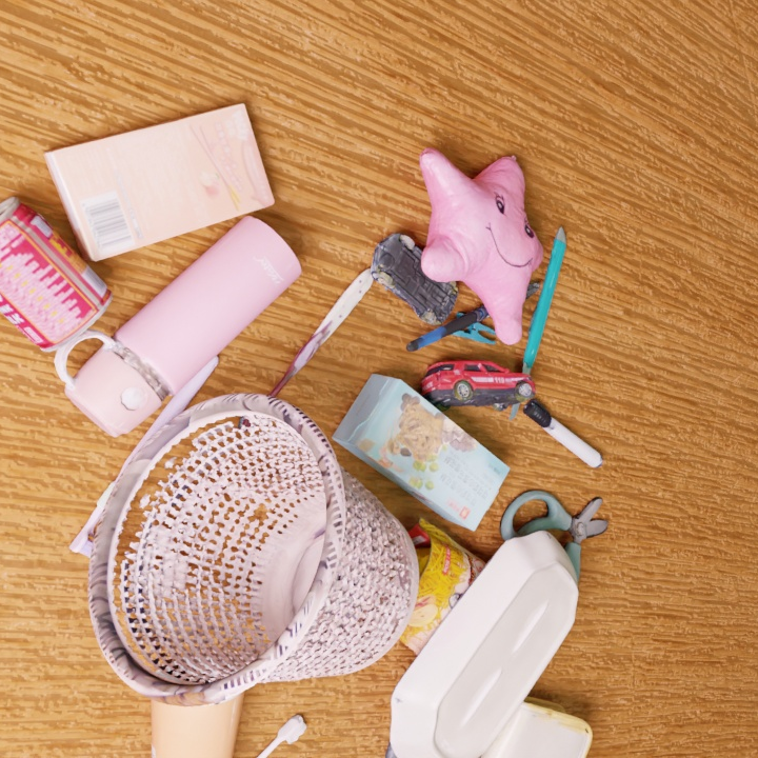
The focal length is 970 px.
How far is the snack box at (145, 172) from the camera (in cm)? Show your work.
Opposite edges: (64, 208), (258, 150)
True span ≈ 15.8 cm
Apparent span = sqrt((258 - 64)^2 + (208 - 150)^2) = 202 px
Depth = focal length * true span / apparent span = 970 * 15.8 / 202 = 75.9 cm
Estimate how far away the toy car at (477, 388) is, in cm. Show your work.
Opposite edges: (420, 383), (535, 387)
True span ≈ 11.3 cm
Apparent span = sqrt((535 - 420)^2 + (387 - 383)^2) = 115 px
Depth = focal length * true span / apparent span = 970 * 11.3 / 115 = 95.3 cm
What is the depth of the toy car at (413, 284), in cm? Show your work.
Opposite edges: (377, 244), (449, 316)
True span ≈ 9.4 cm
Apparent span = sqrt((449 - 377)^2 + (316 - 244)^2) = 102 px
Depth = focal length * true span / apparent span = 970 * 9.4 / 102 = 89.4 cm
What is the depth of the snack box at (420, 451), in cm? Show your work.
Opposite edges: (353, 401), (493, 501)
True span ≈ 16.4 cm
Apparent span = sqrt((493 - 353)^2 + (501 - 401)^2) = 172 px
Depth = focal length * true span / apparent span = 970 * 16.4 / 172 = 92.5 cm
